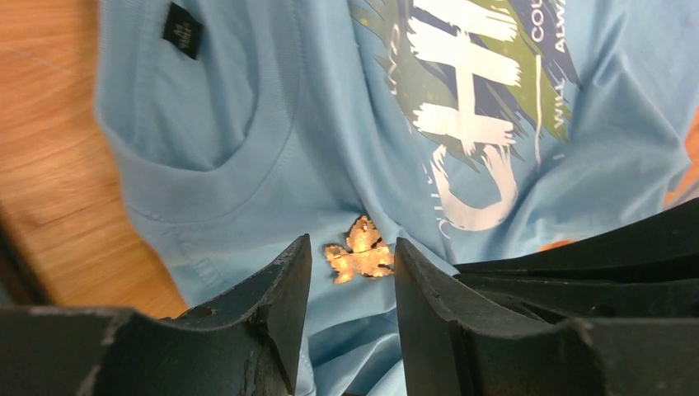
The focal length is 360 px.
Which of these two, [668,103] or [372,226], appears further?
[668,103]

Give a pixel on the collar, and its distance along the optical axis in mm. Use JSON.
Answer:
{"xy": [206, 177], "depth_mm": 167}

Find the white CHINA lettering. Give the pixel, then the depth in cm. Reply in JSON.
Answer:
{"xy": [462, 107], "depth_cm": 24.8}

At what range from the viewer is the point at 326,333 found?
22.0 centimetres

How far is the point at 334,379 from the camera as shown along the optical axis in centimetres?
21.4

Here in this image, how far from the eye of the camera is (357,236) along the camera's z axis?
0.699ft

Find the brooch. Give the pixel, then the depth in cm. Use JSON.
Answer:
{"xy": [358, 252], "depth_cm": 21.5}

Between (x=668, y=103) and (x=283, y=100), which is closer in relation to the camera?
(x=283, y=100)

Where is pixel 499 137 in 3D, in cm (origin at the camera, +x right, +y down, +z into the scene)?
(11.2, -5.0, 27.6)

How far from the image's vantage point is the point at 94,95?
0.144m

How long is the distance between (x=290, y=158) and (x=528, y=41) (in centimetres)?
21.0

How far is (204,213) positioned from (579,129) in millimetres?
321

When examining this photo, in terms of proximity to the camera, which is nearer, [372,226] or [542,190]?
[372,226]

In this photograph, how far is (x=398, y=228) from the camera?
0.222 metres

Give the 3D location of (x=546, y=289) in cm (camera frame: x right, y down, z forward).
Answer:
(8.8, 4.1, 16.5)

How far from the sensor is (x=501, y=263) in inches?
7.34

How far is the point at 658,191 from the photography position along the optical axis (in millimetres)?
280

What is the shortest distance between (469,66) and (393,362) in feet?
0.677

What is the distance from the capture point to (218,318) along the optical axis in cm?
6.8

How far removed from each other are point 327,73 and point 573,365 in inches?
6.78
